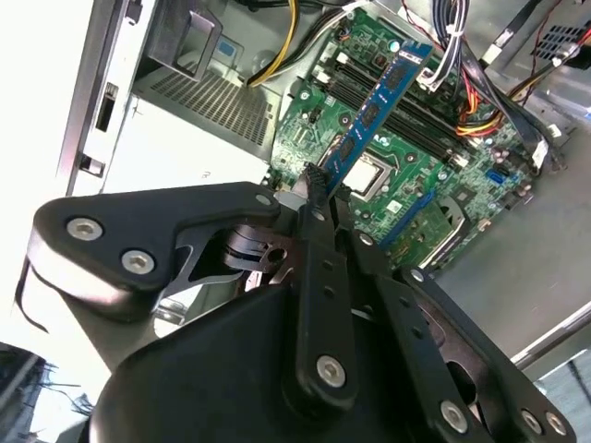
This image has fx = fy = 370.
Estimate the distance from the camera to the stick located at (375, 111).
5.8 inches

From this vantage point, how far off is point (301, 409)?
2.4 inches

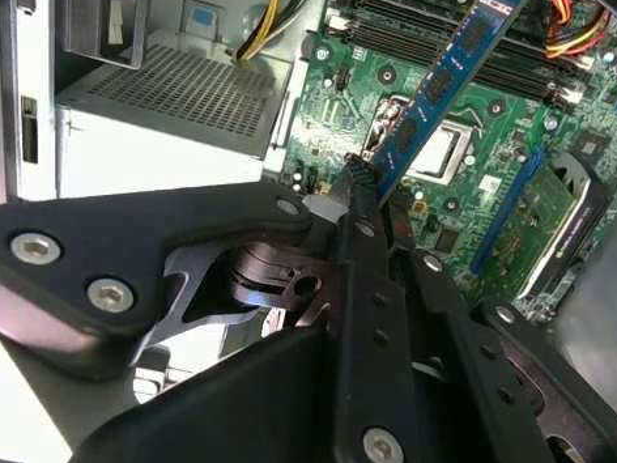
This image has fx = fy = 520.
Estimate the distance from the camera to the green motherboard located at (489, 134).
13.4 inches

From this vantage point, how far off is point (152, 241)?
3.4 inches

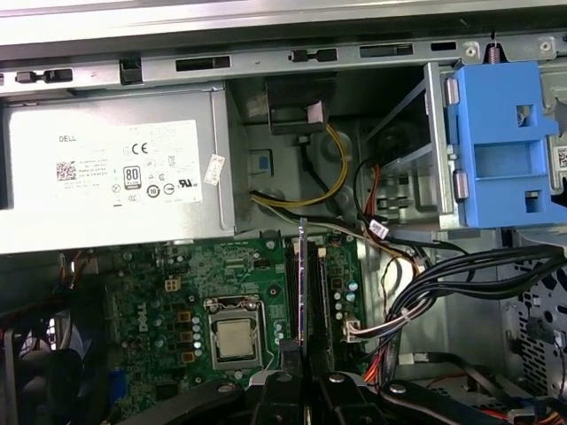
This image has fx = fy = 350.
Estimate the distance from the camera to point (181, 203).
7.1 inches

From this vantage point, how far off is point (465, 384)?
12.5 inches

